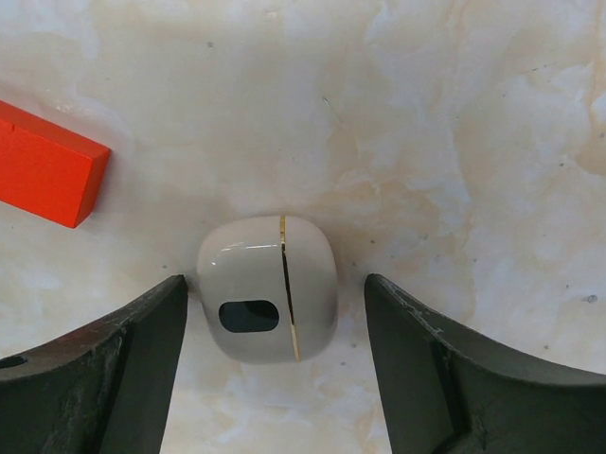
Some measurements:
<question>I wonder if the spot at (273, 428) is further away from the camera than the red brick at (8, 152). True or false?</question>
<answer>True</answer>
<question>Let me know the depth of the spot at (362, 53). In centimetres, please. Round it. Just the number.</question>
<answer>12</answer>
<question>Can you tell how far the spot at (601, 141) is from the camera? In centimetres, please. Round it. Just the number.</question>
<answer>13</answer>
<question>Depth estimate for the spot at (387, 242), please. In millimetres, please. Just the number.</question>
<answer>146</answer>
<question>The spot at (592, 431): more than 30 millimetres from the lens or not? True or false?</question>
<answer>True</answer>
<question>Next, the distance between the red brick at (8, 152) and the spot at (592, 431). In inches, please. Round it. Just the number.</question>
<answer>6</answer>
